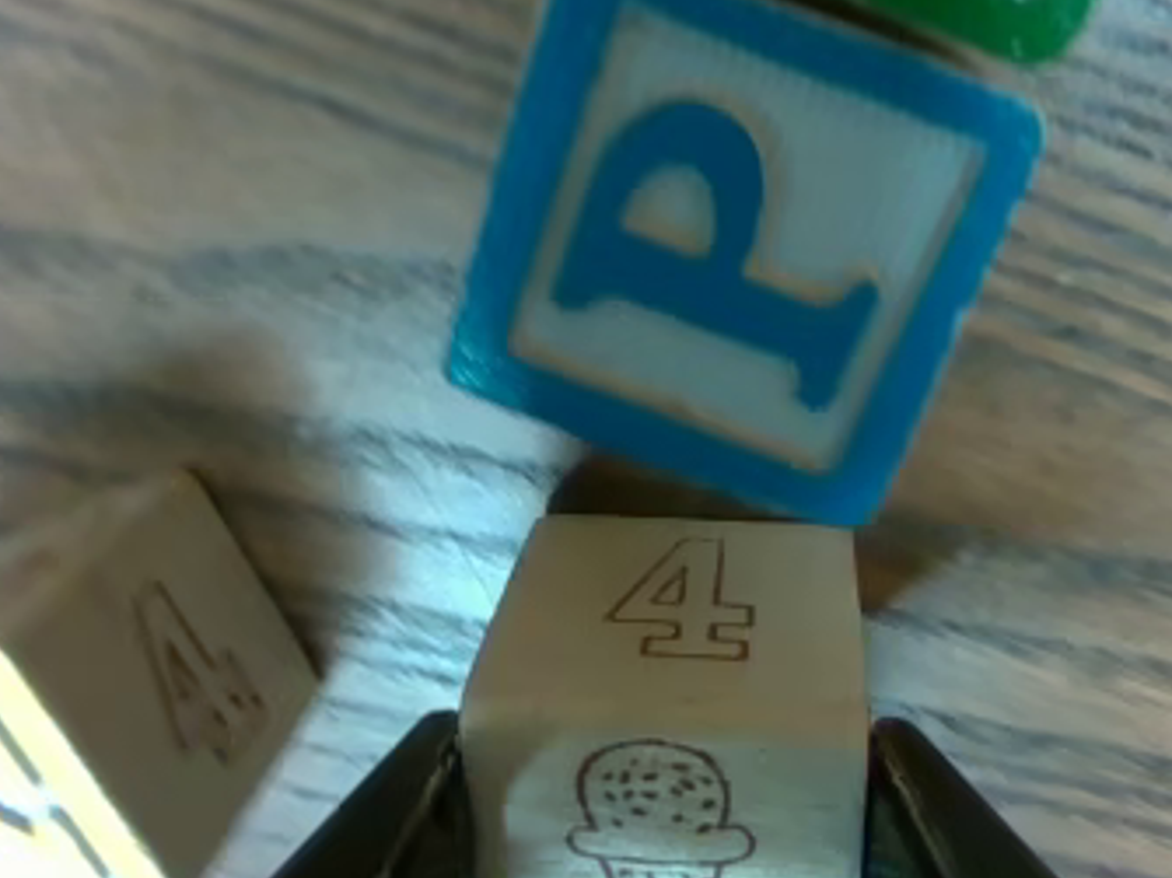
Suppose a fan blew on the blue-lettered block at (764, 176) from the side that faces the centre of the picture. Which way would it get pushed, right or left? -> right
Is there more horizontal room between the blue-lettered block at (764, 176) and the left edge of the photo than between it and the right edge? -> yes
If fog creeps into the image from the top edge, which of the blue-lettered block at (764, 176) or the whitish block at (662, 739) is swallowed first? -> the blue-lettered block
